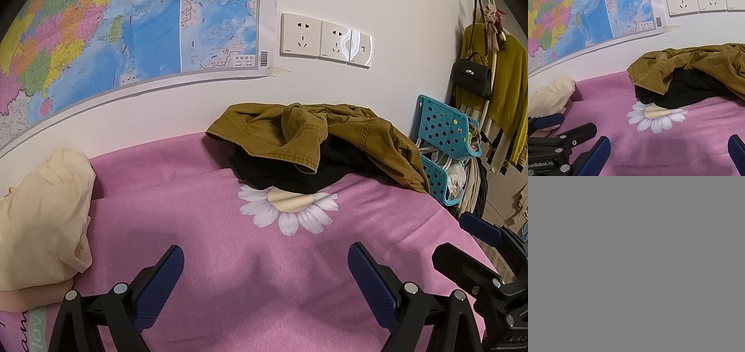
[INFO] deeper of point <615, 93> and point <637, 156>: point <615, 93>
[INFO] depth reading for the jacket at <727, 71>: 9.4 in
[INFO] distance camera to point <603, 93>: 19.4 in
[INFO] spatial distance point <615, 93> to the black garment at <680, 95>: 8.7 in
[INFO] estimated depth of the black garment at <680, 95>: 12.3 in
